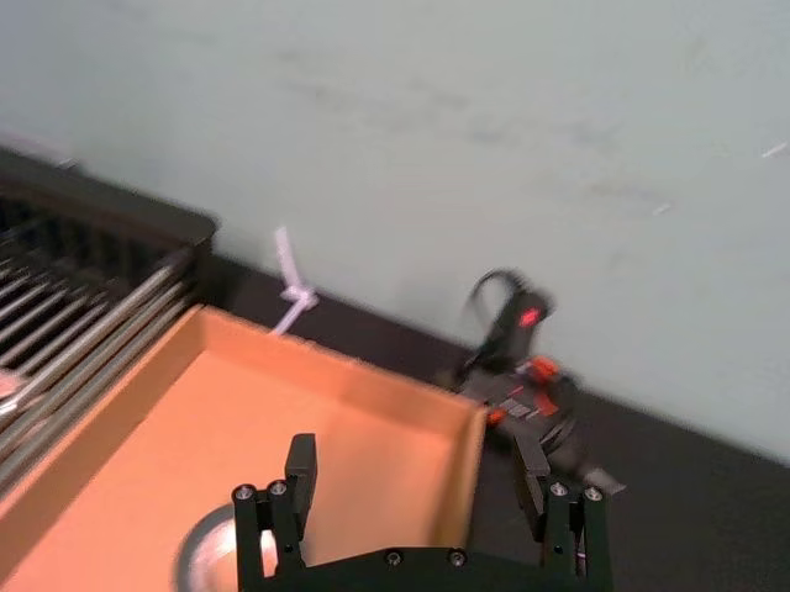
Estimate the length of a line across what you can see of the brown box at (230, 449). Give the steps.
Actual size ~ 21.9 cm
Endpoints: (52, 449), (479, 449)
Size in the image = 479 - 52 = 427 px
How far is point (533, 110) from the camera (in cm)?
29.6
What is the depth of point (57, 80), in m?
0.399
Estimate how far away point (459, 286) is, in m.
0.385
